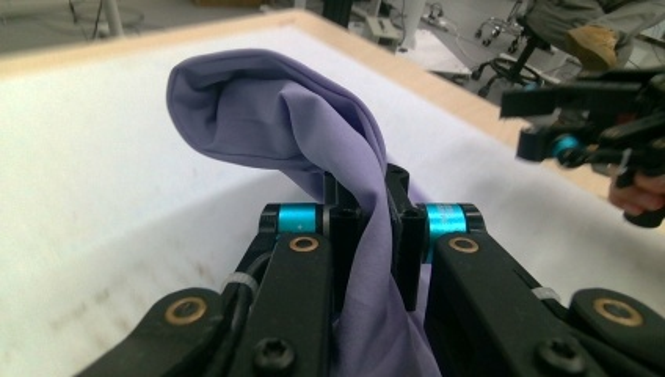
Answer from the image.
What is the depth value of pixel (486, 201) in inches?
11.4
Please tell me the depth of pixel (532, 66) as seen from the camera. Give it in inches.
88.3
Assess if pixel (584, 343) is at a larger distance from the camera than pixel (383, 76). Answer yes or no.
no
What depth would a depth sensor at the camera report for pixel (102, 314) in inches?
6.7
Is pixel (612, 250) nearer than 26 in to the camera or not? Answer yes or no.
yes
